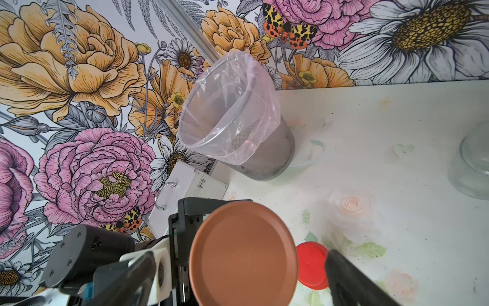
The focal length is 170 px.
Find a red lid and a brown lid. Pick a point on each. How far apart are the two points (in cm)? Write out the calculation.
Red lid: pixel (311, 251), depth ≈ 30.6 cm
Brown lid: pixel (243, 266), depth ≈ 12.6 cm
Offset across the image ≈ 14.9 cm
Depth offset = 30.6 - 12.6 = 18.0 cm
Straight-line distance = √(offset across the image² + depth offset²) = √(14.9² + 18.0²) = 23.4 cm
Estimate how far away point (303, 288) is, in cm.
39.7
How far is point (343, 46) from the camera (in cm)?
44.5
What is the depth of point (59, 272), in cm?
16.9
